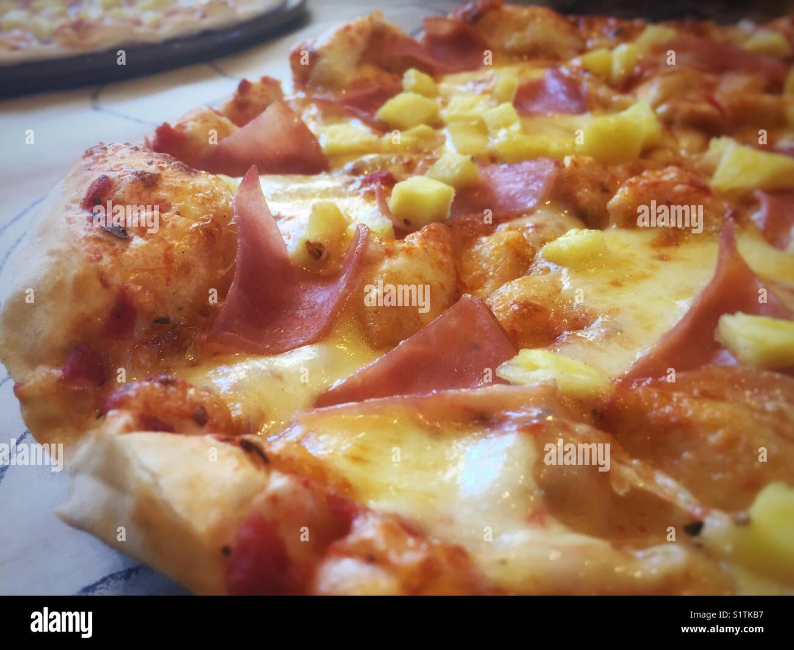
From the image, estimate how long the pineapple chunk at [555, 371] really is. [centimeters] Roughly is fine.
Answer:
About 2 cm
